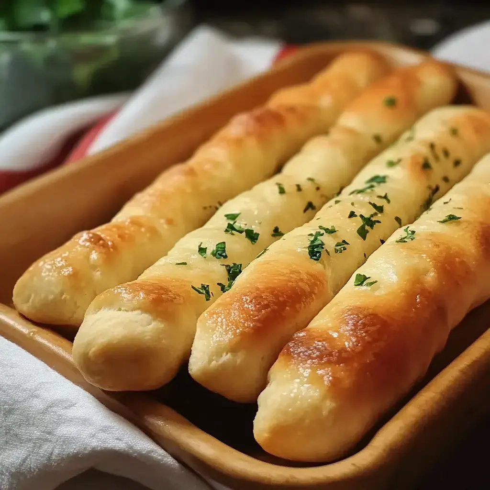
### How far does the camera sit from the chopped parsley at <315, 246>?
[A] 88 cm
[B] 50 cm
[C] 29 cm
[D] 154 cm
[C] 29 cm

